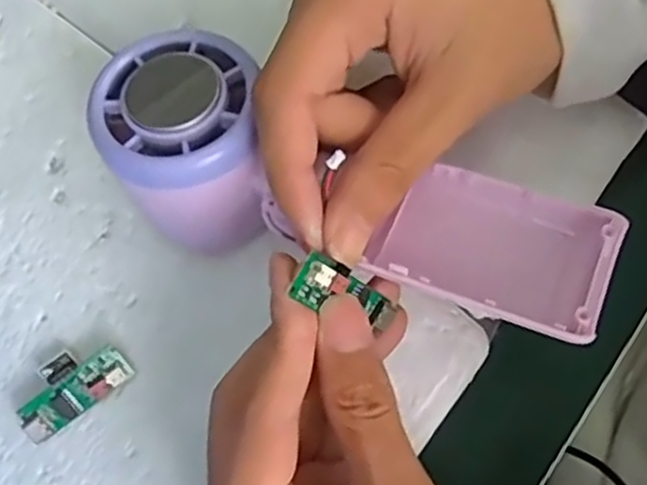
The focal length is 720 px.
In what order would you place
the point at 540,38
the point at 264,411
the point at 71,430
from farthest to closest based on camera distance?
1. the point at 71,430
2. the point at 540,38
3. the point at 264,411

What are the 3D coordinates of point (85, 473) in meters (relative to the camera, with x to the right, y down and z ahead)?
(-0.082, 0.080, 0.250)

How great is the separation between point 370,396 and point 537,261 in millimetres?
69

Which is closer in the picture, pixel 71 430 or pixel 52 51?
pixel 71 430

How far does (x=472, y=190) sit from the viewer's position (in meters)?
0.231

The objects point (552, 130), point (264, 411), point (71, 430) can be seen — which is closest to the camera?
point (264, 411)

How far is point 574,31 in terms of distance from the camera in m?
0.220

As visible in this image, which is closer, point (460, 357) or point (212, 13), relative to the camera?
point (460, 357)

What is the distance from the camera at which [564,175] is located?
0.278 metres

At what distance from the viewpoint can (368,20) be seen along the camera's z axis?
199 mm

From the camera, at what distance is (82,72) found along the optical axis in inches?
11.16

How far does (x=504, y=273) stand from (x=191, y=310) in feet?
0.366

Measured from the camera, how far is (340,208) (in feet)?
0.685

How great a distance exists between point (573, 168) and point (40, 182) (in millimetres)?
204

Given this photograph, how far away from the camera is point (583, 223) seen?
0.219 metres

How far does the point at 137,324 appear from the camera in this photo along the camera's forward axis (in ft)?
0.861

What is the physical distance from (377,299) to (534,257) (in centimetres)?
5.1

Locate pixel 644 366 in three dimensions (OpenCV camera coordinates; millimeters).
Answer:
(166, 64, 372)

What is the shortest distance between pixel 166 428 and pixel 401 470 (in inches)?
3.74

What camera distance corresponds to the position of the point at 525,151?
0.282m

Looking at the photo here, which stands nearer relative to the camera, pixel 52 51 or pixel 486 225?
pixel 486 225

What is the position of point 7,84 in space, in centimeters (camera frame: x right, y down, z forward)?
(-12.4, -6.2, 28.3)
